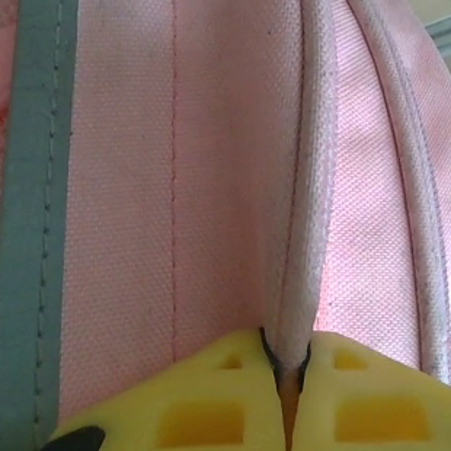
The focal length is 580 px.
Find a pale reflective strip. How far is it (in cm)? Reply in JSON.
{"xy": [44, 93], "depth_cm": 10.7}
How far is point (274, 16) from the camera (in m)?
0.111
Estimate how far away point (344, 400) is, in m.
0.071
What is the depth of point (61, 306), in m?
0.098
